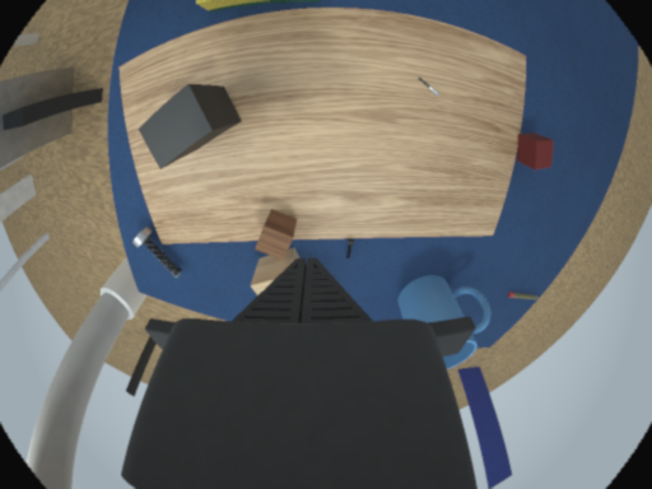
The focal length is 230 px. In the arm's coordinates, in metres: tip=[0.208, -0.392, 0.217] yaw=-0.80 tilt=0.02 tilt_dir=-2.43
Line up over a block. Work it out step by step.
Block: at (276, 234)
Spot straight below the gripper: (315, 175)
Gap right in the picture ≈ -0.037 m
Gap up in the picture ≈ -0.042 m
Picture right, in the arm's axes = (cos(yaw), sin(yaw)) = (cos(-0.80), sin(-0.80)) = (0.697, -0.717)
Picture up, in the arm's axes = (-sin(yaw), cos(yaw)) = (0.717, 0.697)
Move = gap right * picture right + gap up * picture up = -0.037 * (0.697, -0.717) + (-0.042) * (0.717, 0.697) = (-0.056, -0.003) m
Goal = tip + move = (0.208, -0.392) + (-0.056, -0.003) = (0.152, -0.395) m
Distance to move = sqrt((-0.056)^2 + (-0.003)^2) = 0.056 m
Lined up already (within 0.02 m)? 0.056 >= 0.02, so no
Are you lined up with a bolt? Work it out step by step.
Bolt: at (155, 251)
Spot straight below the gripper: (315, 175)
Gap right in the picture ≈ -0.210 m
Gap up in the picture ≈ -0.071 m
Picture right, in the arm's axes = (cos(yaw), sin(yaw)) = (cos(-0.80), sin(-0.80)) = (0.697, -0.717)
Picture up, in the arm's axes = (-sin(yaw), cos(yaw)) = (0.717, 0.697)
Move = gap right * picture right + gap up * picture up = -0.210 * (0.697, -0.717) + (-0.071) * (0.717, 0.697) = (-0.197, 0.101) m
Goal = tip + move = (0.208, -0.392) + (-0.197, 0.101) = (0.011, -0.291) m
Distance to move = sqrt((-0.197)^2 + 0.101^2) = 0.221 m
Lined up (within 0.02 m)? 0.221 >= 0.02, so no
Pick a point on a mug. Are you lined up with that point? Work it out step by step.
Mug: at (441, 306)
Spot straight below the gripper: (315, 175)
Gap right in the picture ≈ 0.141 m
Gap up in the picture ≈ -0.137 m
Picture right, in the arm's axes = (cos(yaw), sin(yaw)) = (cos(-0.80), sin(-0.80)) = (0.697, -0.717)
Picture up, in the arm's axes = (-sin(yaw), cos(yaw)) = (0.717, 0.697)
Move = gap right * picture right + gap up * picture up = 0.141 * (0.697, -0.717) + (-0.137) * (0.717, 0.697) = (0.000, -0.197) m
Goal = tip + move = (0.208, -0.392) + (0.000, -0.197) = (0.208, -0.589) m
Distance to move = sqrt(0.000^2 + (-0.197)^2) = 0.197 m
Lined up (within 0.02 m)? 0.197 >= 0.02, so no
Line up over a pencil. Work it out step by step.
Pencil: at (520, 294)
Spot straight below the gripper: (315, 175)
Gap right in the picture ≈ 0.368 m
Gap up in the picture ≈ -0.204 m
Picture right, in the arm's axes = (cos(yaw), sin(yaw)) = (cos(-0.80), sin(-0.80)) = (0.697, -0.717)
Picture up, in the arm's axes = (-sin(yaw), cos(yaw)) = (0.717, 0.697)
Move = gap right * picture right + gap up * picture up = 0.368 * (0.697, -0.717) + (-0.204) * (0.717, 0.697) = (0.110, -0.406) m
Goal = tip + move = (0.208, -0.392) + (0.110, -0.406) = (0.318, -0.798) m
Distance to move = sqrt(0.110^2 + (-0.406)^2) = 0.421 m
Lined up already (within 0.02 m)? 0.421 >= 0.02, so no
